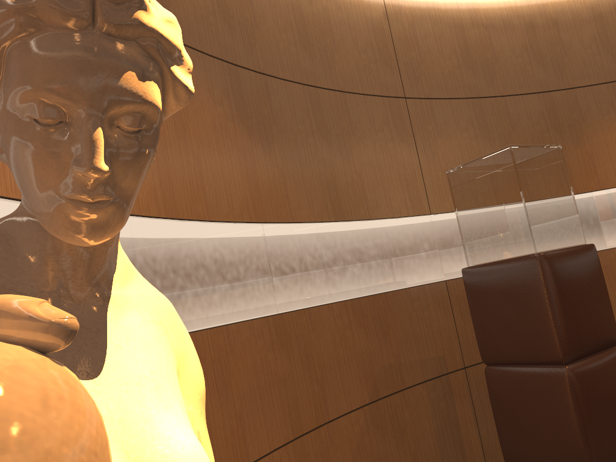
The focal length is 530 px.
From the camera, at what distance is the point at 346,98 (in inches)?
119

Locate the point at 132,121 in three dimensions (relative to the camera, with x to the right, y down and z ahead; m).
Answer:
(-0.15, -0.10, 0.46)

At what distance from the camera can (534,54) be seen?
12.3 feet

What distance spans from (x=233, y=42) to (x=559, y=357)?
2.01 metres

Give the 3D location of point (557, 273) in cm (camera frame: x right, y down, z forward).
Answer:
(109, 18, 232)

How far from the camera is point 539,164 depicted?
250 cm

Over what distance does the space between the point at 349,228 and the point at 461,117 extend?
50.0 inches

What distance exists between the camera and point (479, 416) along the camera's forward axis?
307 cm

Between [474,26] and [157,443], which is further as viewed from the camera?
[474,26]

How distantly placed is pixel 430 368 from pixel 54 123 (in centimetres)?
280

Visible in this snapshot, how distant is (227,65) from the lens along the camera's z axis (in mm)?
2402

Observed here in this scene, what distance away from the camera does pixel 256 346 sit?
214cm

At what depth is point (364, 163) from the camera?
118 inches

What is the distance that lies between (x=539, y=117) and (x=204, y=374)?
2.96 m

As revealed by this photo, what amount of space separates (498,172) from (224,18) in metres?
1.45

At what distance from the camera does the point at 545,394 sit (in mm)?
2328

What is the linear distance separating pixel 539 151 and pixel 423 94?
106 cm

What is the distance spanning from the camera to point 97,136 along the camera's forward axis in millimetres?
432

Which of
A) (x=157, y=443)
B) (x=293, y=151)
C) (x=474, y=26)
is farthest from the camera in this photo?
(x=474, y=26)

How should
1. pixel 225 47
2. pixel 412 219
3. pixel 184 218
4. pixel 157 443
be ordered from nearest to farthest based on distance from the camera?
pixel 157 443
pixel 184 218
pixel 225 47
pixel 412 219

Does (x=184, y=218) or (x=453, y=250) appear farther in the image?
(x=453, y=250)

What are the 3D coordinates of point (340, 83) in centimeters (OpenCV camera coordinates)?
(19, -84, 302)

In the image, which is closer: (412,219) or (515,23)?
(412,219)
